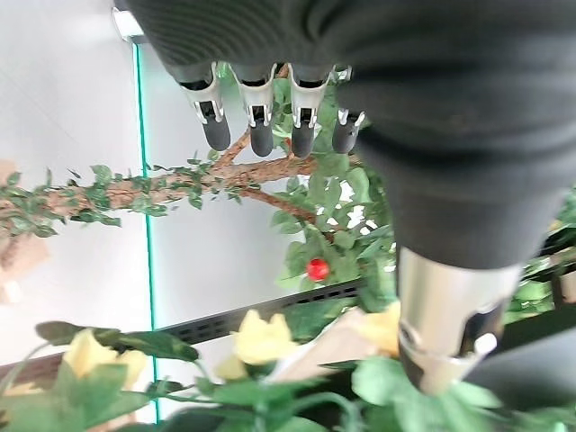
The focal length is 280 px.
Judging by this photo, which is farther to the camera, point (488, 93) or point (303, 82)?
point (303, 82)

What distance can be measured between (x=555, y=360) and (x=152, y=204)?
0.683 meters

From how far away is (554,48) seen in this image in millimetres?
40

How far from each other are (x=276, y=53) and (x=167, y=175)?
0.637 meters

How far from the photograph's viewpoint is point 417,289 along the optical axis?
72 mm

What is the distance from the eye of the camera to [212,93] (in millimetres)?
129

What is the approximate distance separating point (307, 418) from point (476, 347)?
0.303 ft

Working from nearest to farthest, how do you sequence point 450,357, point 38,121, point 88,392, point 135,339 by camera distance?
point 450,357 < point 88,392 < point 135,339 < point 38,121

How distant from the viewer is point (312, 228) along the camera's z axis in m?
0.681

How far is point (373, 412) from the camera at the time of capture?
130 mm

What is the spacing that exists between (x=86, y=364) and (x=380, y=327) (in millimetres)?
152

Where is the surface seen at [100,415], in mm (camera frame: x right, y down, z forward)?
(-88, 83, 127)

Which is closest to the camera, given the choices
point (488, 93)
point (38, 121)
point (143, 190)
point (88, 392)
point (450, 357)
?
point (488, 93)

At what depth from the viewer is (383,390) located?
0.133 metres

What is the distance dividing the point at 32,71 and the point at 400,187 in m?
1.514

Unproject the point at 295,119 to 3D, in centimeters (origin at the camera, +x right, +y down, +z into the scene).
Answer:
(0.0, -6.7, 16.7)

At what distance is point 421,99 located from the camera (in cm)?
4.9

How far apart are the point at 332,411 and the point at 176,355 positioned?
4.03 inches

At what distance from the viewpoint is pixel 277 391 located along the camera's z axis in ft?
0.460

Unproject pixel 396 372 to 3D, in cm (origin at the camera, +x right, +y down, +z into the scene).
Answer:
(4.9, 6.8, 13.8)

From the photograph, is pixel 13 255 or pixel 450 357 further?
pixel 13 255

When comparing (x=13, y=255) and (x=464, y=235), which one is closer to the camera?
(x=464, y=235)

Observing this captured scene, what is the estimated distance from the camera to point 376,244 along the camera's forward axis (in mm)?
554
